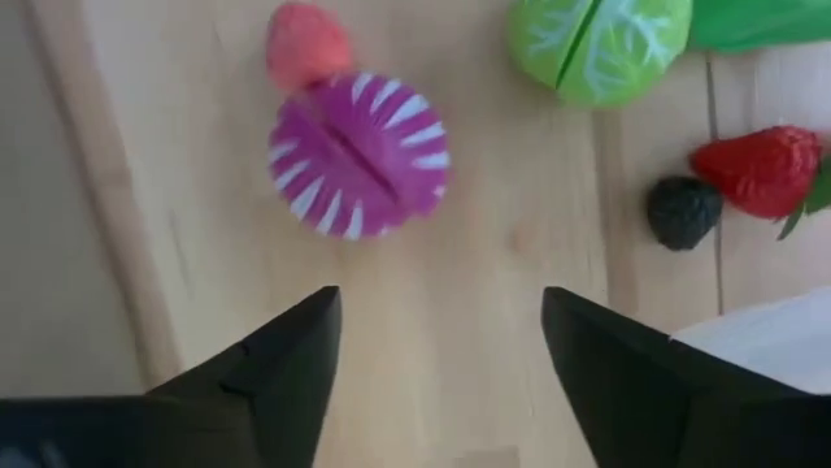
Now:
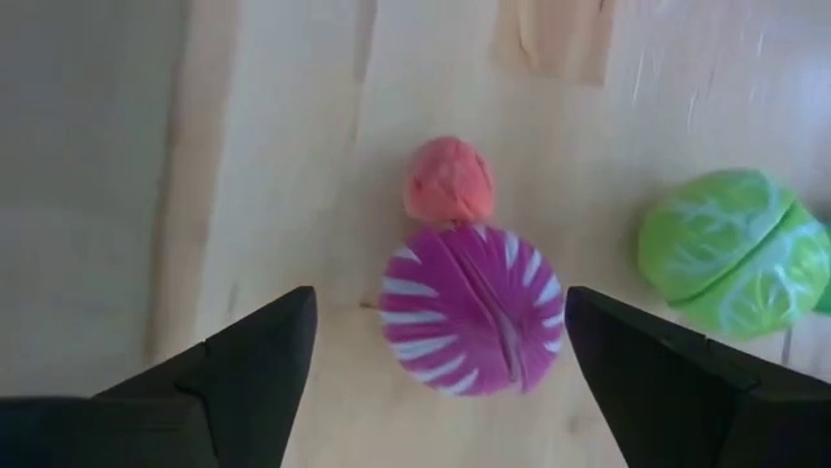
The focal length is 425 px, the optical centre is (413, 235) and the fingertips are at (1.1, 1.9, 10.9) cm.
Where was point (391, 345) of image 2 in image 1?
[291, 206]
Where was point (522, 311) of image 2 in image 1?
[374, 137]
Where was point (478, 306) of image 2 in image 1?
[327, 143]
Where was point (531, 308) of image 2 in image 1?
[383, 132]
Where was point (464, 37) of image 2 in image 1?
out of view
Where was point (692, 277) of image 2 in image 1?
[554, 51]
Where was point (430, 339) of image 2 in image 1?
[308, 188]
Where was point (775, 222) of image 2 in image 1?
out of view
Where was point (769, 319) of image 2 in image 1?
[634, 67]
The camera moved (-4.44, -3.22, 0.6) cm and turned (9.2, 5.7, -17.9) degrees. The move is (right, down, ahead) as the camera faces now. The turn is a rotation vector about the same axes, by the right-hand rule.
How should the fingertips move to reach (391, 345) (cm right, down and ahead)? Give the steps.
Match in image 1: (291, 206)
Lens distortion: small
Without the rotation = (291, 206) rotated by (-9.2, -5.7, 17.9) degrees = (250, 230)
Parallax in x = 250 - 391 = -141 px
Pixels from centre = 250 - 413 = -163 px
Depth = (focal length * move right - pixels from centre * move ahead) / parallax = (425 * (-4.44) - (-163) * 0.6) / (-141) = (-1887 - (-97.8)) / (-141) = -1789.2 / (-141) = 12.7 cm
Right of the camera = (x - centre x) * depth / focal length = (391 - 413) * 12.7 / 425 = -0.7 cm
Down from the camera = (y - centre y) * depth / focal length = (345 - 235) * 12.7 / 425 = 3.3 cm
From the fingertips = (right, down, depth) - fingertips = (-0.7, 3.3, 12.7) - (1.1, 1.9, 10.9) = (-1.8, 1.4, 1.8) cm
Between the fingers? no
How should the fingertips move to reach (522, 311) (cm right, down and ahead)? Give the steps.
Match in image 1: (374, 137)
Lens distortion: small
Without the rotation = (374, 137) rotated by (-9.2, -5.7, 17.9) degrees = (354, 192)
Parallax in x = 354 - 522 = -168 px
Pixels from centre = 354 - 413 = -59 px
Depth = (focal length * move right - pixels from centre * move ahead) / parallax = (425 * (-4.44) - (-59) * 0.6) / (-168) = (-1887 - (-35.4)) / (-168) = -1851.6 / (-168) = 11.0 cm
Right of the camera = (x - centre x) * depth / focal length = (522 - 413) * 11.0 / 425 = 2.8 cm
Down from the camera = (y - centre y) * depth / focal length = (311 - 235) * 11.0 / 425 = 2.0 cm
From the fingertips = (right, down, depth) - fingertips = (2.8, 2.0, 11.0) - (1.1, 1.9, 10.9) = (1.7, 0.1, 0.1) cm
Between the fingers? yes
